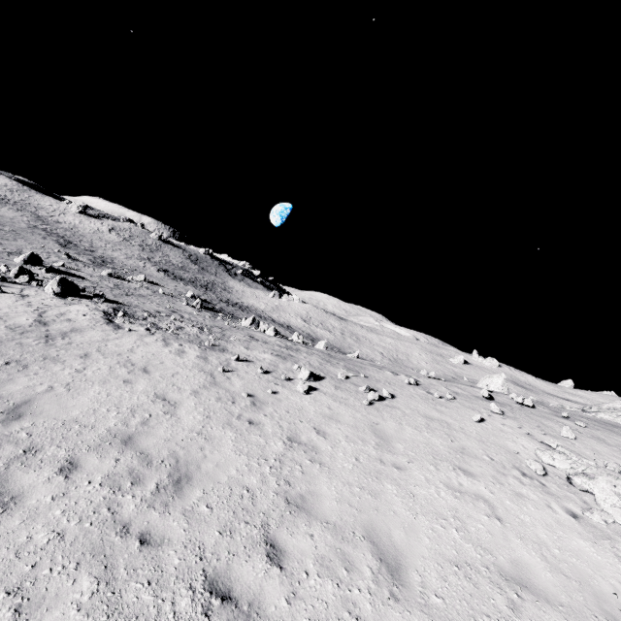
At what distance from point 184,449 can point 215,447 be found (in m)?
0.70

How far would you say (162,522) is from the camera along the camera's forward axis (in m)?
5.21

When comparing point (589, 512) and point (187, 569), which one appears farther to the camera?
point (589, 512)

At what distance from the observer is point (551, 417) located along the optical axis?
14.1m

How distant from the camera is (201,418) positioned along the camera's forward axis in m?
8.54

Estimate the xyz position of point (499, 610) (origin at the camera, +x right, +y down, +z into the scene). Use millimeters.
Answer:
(3079, 4900, 5066)

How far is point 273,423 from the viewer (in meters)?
9.12

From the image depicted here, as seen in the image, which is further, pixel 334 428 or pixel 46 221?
pixel 46 221

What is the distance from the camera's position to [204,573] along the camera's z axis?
4574 millimetres

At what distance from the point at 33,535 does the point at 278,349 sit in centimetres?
1417

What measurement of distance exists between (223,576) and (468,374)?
76555 mm

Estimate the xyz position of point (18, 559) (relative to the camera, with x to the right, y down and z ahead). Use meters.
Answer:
(-3.93, 3.35, 4.18)

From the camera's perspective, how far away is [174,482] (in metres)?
6.12

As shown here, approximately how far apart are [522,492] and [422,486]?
2.84 m

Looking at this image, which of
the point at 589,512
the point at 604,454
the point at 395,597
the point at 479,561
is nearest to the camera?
the point at 395,597

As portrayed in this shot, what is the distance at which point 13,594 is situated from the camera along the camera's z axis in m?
3.81

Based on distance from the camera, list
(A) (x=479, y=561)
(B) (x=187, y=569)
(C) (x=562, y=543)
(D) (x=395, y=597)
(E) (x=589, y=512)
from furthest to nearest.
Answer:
1. (E) (x=589, y=512)
2. (C) (x=562, y=543)
3. (A) (x=479, y=561)
4. (D) (x=395, y=597)
5. (B) (x=187, y=569)

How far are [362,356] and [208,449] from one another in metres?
53.5

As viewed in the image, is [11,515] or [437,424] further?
[437,424]

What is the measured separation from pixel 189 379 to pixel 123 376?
2.01m

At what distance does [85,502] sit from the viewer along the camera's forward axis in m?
5.24

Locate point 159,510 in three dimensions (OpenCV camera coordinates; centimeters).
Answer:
(-263, 349, 541)

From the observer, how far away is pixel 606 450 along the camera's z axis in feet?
37.5
